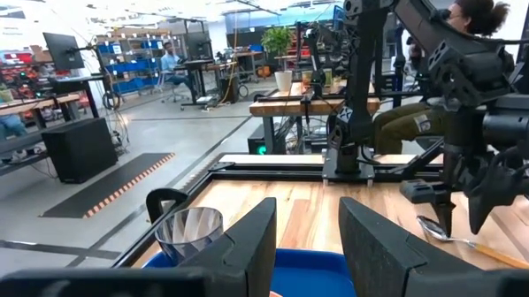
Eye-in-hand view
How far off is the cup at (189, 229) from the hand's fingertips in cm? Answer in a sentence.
The cup at (189, 229) lies roughly 35.5 centimeters from the fingertips.

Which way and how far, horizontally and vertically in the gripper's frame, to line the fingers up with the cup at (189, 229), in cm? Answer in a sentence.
The in-plane displacement from the gripper axis to the cup at (189, 229) amounts to 15.2 centimeters left and 18.2 centimeters down.

